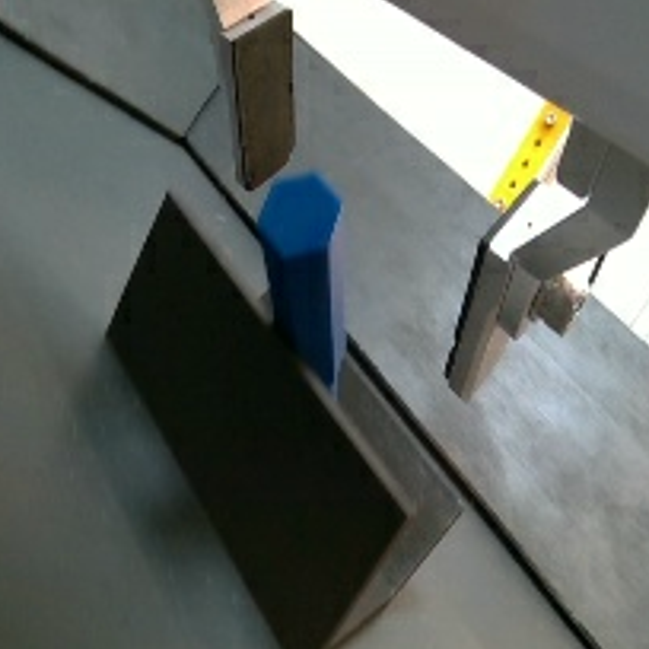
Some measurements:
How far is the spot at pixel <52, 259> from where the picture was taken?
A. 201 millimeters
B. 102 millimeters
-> A
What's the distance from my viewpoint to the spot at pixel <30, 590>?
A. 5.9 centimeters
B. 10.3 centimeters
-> B
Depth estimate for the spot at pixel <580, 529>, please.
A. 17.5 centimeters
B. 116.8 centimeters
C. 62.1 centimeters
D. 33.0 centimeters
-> D
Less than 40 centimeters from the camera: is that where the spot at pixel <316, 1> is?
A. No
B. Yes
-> A
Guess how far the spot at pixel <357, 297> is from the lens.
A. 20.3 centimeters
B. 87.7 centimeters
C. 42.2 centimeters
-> C
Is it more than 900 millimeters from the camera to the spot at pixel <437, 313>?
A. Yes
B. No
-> B
